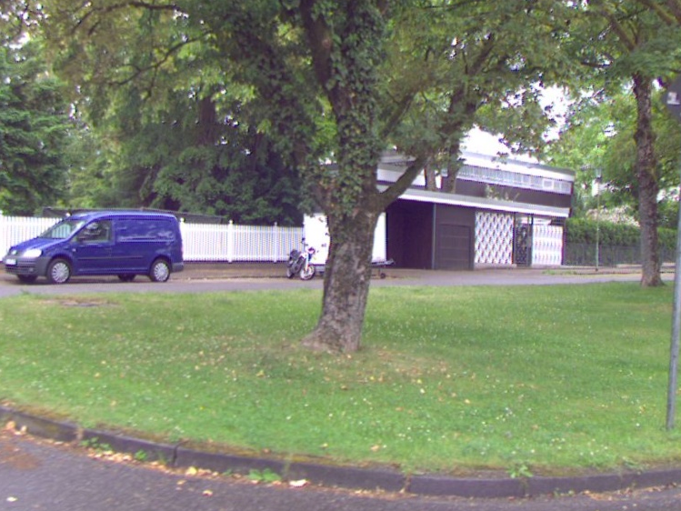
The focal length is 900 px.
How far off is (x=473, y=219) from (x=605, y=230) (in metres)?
12.7

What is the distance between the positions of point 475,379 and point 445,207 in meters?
32.1

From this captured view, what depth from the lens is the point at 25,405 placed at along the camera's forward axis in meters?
6.81

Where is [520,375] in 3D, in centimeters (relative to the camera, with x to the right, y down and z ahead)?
(192, 124, 994)

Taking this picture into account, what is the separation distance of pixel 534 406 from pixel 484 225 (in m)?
35.9

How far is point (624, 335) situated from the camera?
1441 centimetres

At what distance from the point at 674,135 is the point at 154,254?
1601 cm

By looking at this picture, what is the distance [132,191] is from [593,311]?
23692mm

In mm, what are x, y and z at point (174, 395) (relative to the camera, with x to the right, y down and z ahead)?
(-1405, 1136, 7494)

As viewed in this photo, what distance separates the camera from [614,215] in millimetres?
56038

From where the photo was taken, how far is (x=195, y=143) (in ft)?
106

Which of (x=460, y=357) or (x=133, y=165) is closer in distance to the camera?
(x=460, y=357)

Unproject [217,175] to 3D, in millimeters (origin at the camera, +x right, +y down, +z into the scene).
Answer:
(-4502, -2811, 32639)

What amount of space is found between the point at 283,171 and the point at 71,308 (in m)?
22.5

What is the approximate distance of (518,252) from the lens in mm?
45686

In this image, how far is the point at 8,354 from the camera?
8819 millimetres

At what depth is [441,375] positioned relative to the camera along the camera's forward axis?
9.55 metres

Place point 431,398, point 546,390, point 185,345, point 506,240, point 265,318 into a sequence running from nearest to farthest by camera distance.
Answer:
point 431,398 → point 546,390 → point 185,345 → point 265,318 → point 506,240

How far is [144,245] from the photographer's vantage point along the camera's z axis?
2292 cm

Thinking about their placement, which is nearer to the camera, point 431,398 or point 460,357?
point 431,398

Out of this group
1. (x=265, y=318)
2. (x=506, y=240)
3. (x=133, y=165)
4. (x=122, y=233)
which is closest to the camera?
(x=265, y=318)

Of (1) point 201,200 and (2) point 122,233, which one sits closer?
(2) point 122,233

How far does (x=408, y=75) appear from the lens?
39.5 ft
